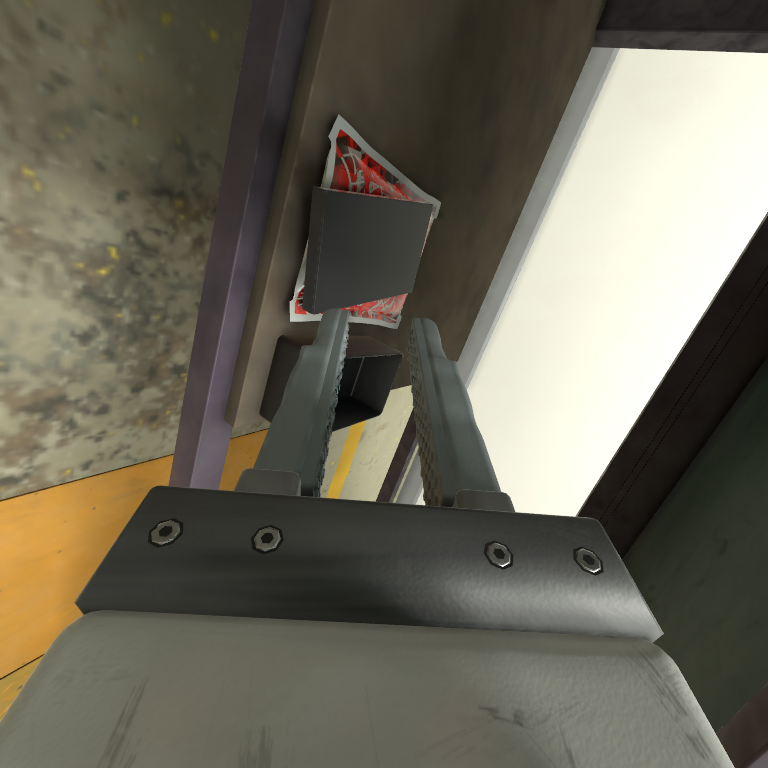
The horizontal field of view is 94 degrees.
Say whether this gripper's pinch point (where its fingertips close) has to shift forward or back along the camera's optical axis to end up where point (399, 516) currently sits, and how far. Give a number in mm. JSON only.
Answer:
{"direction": "back", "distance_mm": 105}

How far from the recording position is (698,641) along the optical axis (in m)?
0.318

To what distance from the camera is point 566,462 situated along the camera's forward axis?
4.764ft

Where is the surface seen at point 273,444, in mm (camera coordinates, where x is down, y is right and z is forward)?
(15, -27, 86)

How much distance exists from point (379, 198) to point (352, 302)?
78 millimetres

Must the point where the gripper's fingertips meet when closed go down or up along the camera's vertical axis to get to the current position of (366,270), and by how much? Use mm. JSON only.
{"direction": "up", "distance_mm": 65}

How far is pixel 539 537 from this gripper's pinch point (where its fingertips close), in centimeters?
12.0

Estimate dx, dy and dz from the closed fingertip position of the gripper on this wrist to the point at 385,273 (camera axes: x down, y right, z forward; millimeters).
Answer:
(-70, 4, 141)

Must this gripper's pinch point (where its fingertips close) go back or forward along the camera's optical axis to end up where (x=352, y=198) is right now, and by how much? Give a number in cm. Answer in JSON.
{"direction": "forward", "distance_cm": 7.1}

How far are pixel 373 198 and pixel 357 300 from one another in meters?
0.076

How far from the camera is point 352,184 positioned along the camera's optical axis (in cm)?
24.7

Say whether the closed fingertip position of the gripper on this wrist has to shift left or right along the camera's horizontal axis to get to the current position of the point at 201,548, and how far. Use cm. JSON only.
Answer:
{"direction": "left", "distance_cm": 2.5}

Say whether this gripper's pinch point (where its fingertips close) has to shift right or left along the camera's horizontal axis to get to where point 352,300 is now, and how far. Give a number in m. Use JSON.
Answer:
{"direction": "left", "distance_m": 0.023}

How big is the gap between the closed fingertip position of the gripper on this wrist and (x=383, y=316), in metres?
0.216

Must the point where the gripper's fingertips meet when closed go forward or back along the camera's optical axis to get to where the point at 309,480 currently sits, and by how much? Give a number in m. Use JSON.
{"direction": "back", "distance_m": 0.087}

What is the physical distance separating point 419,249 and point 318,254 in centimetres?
13.0

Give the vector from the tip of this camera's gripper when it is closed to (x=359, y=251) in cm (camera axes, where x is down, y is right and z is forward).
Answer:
(-7.4, -1.6, 10.0)

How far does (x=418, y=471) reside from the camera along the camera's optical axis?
179.5cm

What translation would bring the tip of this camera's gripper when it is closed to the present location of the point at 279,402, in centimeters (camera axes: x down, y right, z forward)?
(4.0, -8.1, 12.0)

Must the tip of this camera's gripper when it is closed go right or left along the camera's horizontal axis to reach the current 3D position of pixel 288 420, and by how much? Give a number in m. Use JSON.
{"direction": "left", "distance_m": 0.023}
